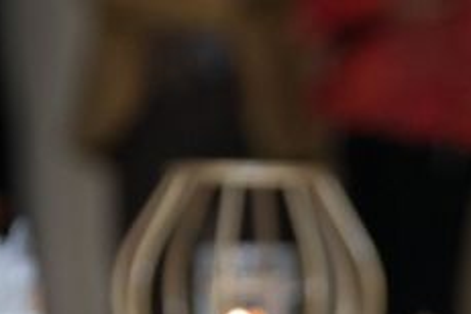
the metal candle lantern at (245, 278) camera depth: 191 cm
